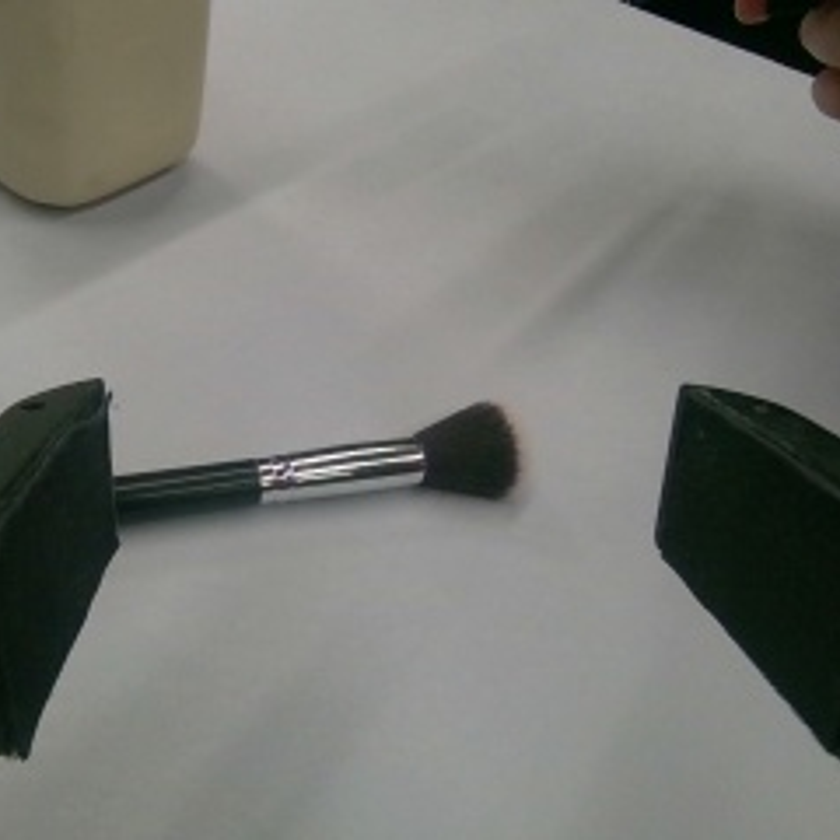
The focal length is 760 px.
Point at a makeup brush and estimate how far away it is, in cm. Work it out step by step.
Position in the image: (456, 456)
Edge pixels: (164, 470), (516, 449)
Size in pixels = √((516 - 164)² + (470 - 449)²) = 353 px
Physical size ≈ 9.7 cm
Distance from the camera = focal length · physical size / size in pixels = 760 · 9.7 / 353 = 20.9 cm
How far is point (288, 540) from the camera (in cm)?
19.8
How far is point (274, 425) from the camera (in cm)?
22.3
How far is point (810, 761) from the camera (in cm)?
18.3
